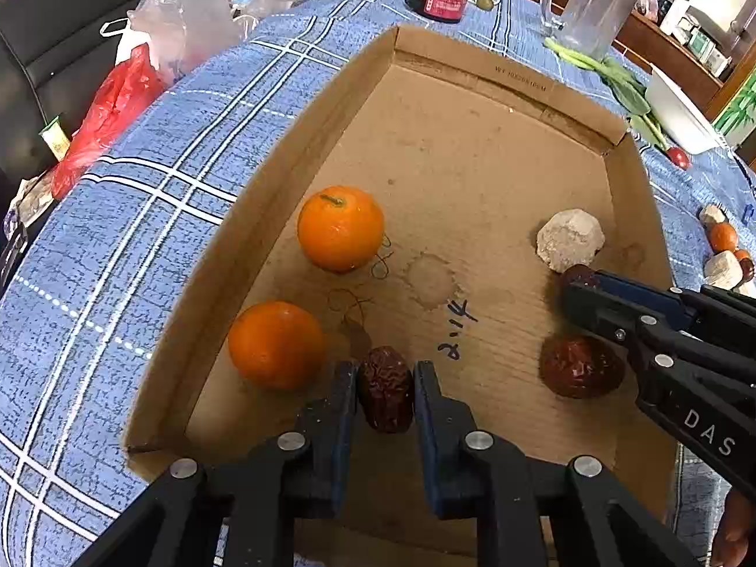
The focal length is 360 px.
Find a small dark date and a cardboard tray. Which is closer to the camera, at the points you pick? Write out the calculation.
Small dark date: at (385, 378), depth ≈ 11.5 cm
Cardboard tray: at (468, 147), depth ≈ 21.1 cm
Comparison: 11.5 < 21.1
Closer to the camera: small dark date
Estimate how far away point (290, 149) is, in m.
0.146
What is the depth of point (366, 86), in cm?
20.9
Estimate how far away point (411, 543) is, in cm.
10.7
